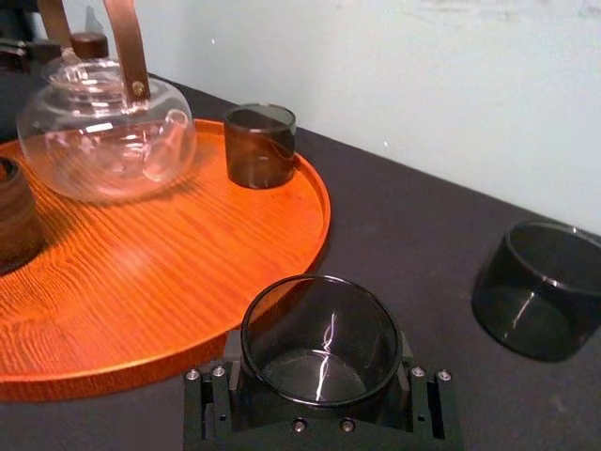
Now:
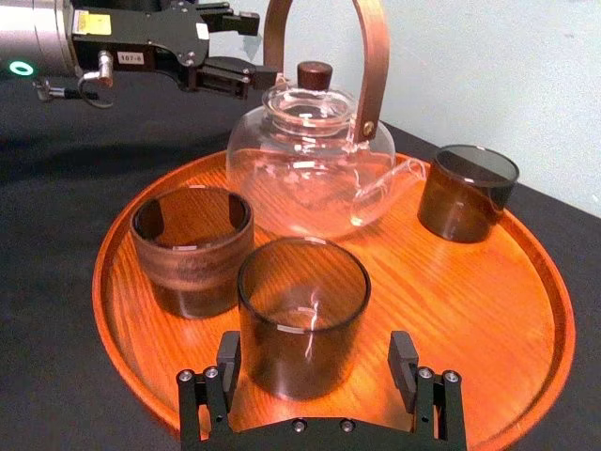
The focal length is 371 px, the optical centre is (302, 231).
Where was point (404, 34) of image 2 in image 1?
[222, 12]
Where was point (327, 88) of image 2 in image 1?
[106, 56]
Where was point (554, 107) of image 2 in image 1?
[343, 69]
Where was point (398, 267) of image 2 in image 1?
[198, 213]
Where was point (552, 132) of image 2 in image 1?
[346, 91]
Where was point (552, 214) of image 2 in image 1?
[351, 159]
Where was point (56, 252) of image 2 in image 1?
out of view
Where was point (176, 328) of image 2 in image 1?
out of view
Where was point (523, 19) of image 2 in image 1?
out of view
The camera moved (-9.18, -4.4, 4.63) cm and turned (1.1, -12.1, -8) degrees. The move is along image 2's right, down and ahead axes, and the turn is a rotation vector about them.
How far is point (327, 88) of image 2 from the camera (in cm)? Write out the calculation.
Same point in image 1: (106, 56)
Lens distortion: small
With the camera's turn undone = (106, 56) rotated by (-1.1, 12.1, 8) degrees = (221, 59)
Disparity in x = 221 - 327 = -106 px
Pixels from centre = 221 - 302 = -81 px
Depth = (focal length × move right - pixels from centre × move ahead) / disparity = (371 × (-9.18) - (-81) × 4.63) / (-106) = (-3405.78 - (-375.03)) / (-106) = -3030.75 / (-106) = 28.6 cm
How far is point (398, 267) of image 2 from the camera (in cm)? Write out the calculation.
Same point in image 1: (198, 213)
Lens distortion: small
With the camera's turn undone = (198, 213) rotated by (-1.1, 12.1, 8) degrees = (282, 212)
Disparity in x = 282 - 398 = -116 px
Pixels from centre = 282 - 302 = -20 px
Depth = (focal length × move right - pixels from centre × move ahead) / disparity = (371 × (-9.18) - (-20) × 4.63) / (-116) = (-3405.78 - (-92.6)) / (-116) = -3313.18 / (-116) = 28.6 cm
